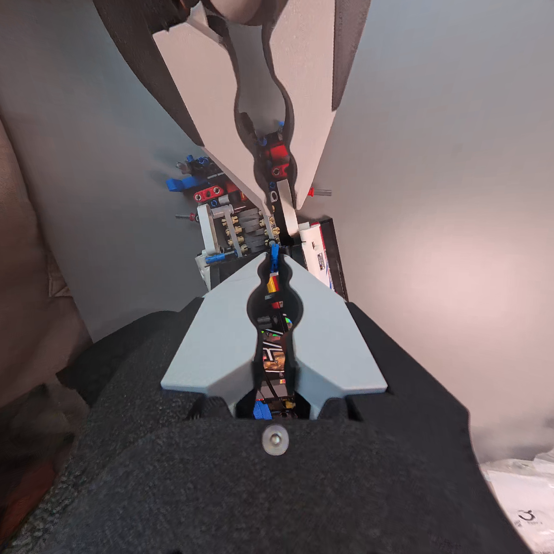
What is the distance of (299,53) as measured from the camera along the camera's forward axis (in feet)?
0.299

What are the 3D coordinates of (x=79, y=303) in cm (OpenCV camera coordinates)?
(-21.9, 2.9, 25.8)

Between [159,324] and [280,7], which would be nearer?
[280,7]

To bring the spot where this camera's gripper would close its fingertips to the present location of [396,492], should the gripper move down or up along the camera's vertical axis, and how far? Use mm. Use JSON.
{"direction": "down", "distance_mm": 54}

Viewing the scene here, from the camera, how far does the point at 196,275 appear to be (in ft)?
0.765

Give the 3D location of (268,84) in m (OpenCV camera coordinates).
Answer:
(-0.006, -0.147, 0.178)

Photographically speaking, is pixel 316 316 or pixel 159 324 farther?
pixel 159 324

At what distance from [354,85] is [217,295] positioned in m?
0.185

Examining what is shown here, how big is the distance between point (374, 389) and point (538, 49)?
0.249 meters

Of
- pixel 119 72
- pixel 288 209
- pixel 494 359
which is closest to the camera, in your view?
pixel 288 209

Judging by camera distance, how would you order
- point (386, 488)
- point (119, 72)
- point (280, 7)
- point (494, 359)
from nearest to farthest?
point (386, 488) → point (280, 7) → point (119, 72) → point (494, 359)

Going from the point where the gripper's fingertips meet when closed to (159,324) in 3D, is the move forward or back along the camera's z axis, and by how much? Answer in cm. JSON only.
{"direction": "forward", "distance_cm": 8.5}

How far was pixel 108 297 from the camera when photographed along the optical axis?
0.253 meters

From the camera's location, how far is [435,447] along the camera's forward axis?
0.052 meters

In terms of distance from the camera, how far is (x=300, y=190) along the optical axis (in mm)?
141

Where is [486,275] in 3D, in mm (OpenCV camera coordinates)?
(180, -1, 200)

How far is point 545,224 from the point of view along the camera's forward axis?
183 mm

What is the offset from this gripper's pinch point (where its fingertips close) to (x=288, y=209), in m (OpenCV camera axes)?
(0.008, -0.033, 0.012)

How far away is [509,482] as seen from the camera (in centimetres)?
21.6

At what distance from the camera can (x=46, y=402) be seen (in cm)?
134.0

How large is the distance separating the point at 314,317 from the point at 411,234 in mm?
158

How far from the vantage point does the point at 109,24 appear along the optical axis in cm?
7.9

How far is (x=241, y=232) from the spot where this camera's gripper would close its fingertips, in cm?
4.6

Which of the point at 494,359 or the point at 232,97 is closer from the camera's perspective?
the point at 232,97

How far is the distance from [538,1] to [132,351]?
1.365ft

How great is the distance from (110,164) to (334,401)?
25.9cm

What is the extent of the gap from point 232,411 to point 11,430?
2.273 metres
